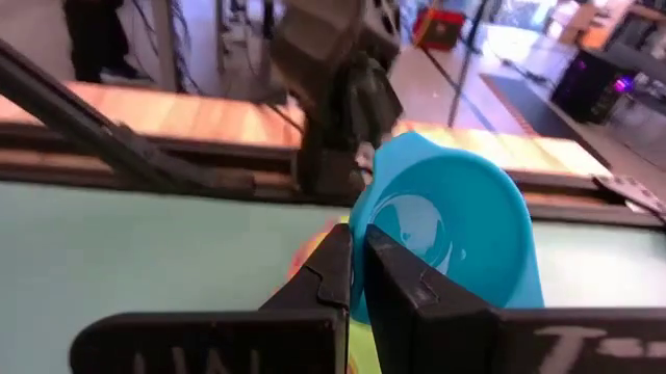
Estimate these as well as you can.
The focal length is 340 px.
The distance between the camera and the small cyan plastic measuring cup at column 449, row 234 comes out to 0.4 feet.
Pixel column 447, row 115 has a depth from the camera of 7.5 feet.
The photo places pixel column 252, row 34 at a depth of 8.9 feet.
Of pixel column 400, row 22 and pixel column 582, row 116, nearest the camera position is pixel column 400, row 22.
